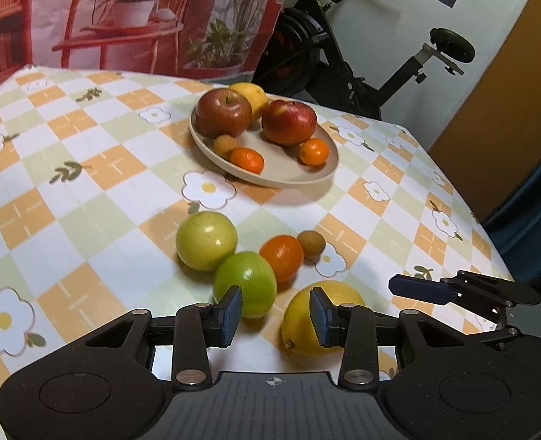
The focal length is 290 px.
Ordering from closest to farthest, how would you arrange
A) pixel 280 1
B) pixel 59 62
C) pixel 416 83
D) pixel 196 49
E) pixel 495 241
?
pixel 59 62 → pixel 495 241 → pixel 196 49 → pixel 280 1 → pixel 416 83

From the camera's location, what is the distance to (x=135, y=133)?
0.302 metres

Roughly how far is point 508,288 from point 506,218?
80.2 cm

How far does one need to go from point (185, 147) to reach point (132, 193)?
94 mm

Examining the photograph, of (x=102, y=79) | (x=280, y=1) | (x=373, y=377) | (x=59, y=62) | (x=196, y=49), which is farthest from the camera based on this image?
(x=280, y=1)

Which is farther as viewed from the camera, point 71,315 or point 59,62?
point 59,62

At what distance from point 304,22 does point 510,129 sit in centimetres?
98.6

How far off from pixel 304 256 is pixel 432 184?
360 mm

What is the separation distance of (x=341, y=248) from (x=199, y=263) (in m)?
0.154

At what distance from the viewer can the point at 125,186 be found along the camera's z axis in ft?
0.821

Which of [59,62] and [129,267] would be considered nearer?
[129,267]

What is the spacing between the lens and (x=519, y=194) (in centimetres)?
65.5

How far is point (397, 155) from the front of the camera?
497 mm

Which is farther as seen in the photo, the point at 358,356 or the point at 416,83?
the point at 416,83

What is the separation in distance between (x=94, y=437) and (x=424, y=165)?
613 mm

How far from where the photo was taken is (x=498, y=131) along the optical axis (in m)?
0.637

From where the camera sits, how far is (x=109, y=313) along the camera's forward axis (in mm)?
174

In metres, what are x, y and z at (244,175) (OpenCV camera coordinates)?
(-0.026, -0.044, 0.281)

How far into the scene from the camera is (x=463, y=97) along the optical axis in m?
1.074

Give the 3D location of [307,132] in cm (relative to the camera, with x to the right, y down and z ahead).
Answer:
(4.6, -10.8, 34.2)

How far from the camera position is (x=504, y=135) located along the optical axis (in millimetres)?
626

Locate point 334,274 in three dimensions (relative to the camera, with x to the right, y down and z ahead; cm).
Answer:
(6.1, 5.2, 26.5)

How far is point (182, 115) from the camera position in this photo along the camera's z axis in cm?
35.6
